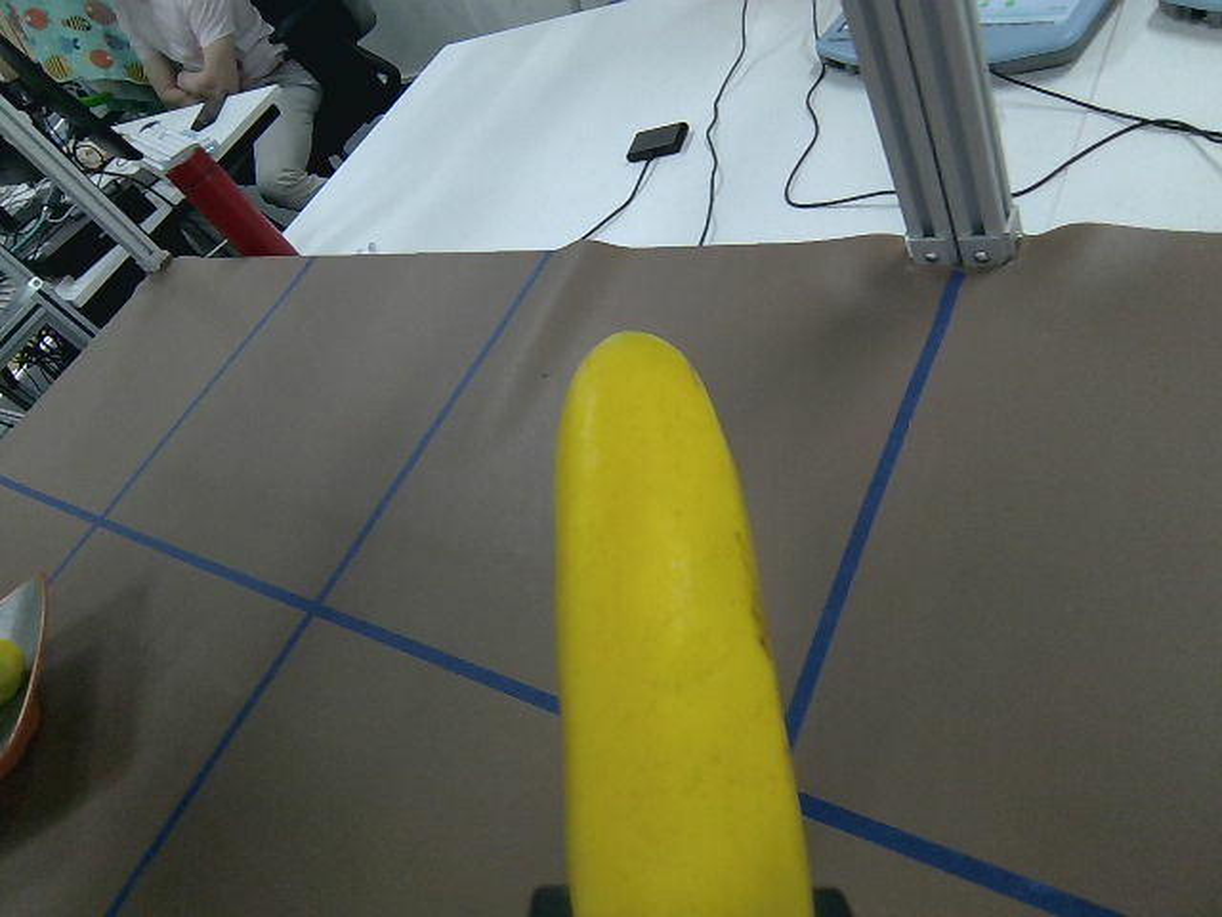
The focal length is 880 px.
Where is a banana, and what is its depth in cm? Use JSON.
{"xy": [680, 793], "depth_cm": 12.3}
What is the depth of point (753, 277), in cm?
69.4
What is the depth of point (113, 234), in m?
1.277
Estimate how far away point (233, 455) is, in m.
0.894
